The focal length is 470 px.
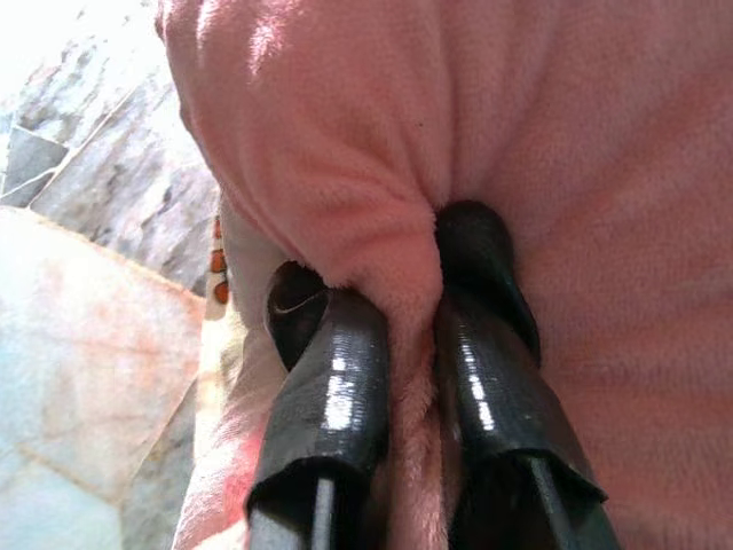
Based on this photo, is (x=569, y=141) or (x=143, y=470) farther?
(x=143, y=470)

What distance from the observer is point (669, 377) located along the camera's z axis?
0.261ft

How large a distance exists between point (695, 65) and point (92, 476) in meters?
0.548

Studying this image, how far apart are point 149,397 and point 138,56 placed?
19.97 inches

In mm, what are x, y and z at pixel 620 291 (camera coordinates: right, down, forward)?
(45, 3, 84)

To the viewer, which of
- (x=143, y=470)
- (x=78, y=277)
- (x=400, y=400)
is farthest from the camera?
(x=78, y=277)

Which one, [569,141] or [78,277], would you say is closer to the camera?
[569,141]

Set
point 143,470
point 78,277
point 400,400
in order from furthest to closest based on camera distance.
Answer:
point 78,277 → point 143,470 → point 400,400

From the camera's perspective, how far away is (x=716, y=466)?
0.072m

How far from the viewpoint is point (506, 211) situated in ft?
0.294

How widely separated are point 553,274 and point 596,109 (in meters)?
0.030

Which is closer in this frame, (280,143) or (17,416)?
(280,143)

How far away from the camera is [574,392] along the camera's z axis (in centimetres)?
8.6

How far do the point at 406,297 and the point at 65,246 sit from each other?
0.614 m

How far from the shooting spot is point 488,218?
86 millimetres

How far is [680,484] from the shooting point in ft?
0.242

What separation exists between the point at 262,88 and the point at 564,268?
2.46 inches

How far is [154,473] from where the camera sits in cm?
44.8

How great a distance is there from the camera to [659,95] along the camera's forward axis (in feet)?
0.252

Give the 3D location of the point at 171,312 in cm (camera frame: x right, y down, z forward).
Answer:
(-22.1, 4.4, 51.3)

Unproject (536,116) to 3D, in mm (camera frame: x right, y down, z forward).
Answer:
(29, -28, 83)

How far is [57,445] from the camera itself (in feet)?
1.524

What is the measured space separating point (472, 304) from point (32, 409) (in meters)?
0.564
